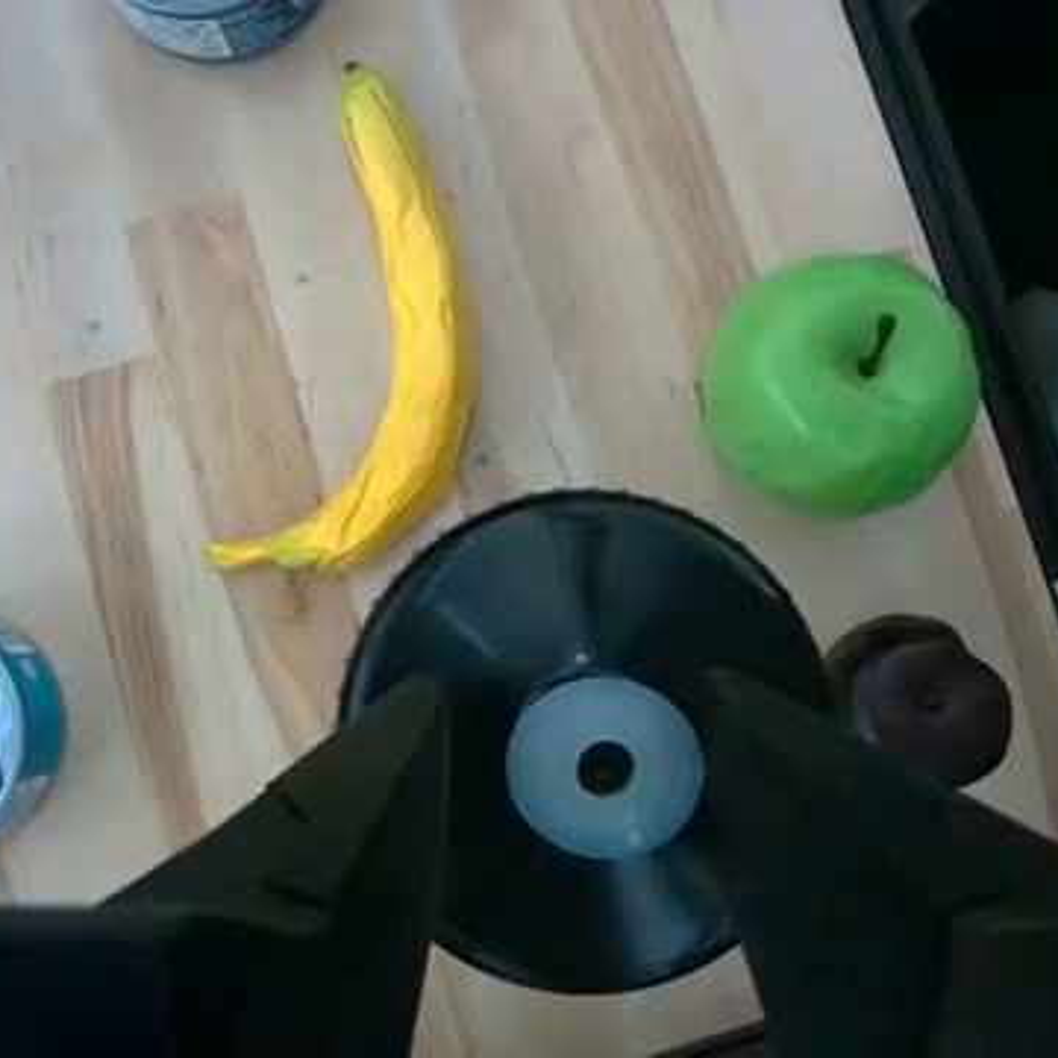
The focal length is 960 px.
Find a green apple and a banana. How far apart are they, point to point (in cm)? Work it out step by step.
Green apple: at (839, 368), depth ≈ 26.5 cm
Banana: at (395, 489), depth ≈ 29.8 cm
Offset across the image ≈ 13.1 cm
Depth offset = 29.8 − 26.5 = 3.3 cm
Total distance = √(offset across the image² + depth offset²) = √(13.1² + 3.3²) = 13.5 cm
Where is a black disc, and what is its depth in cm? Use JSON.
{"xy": [583, 583], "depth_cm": 11.1}
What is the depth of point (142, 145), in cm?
34.1
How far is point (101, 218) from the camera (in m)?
0.339
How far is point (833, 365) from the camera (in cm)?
26.5
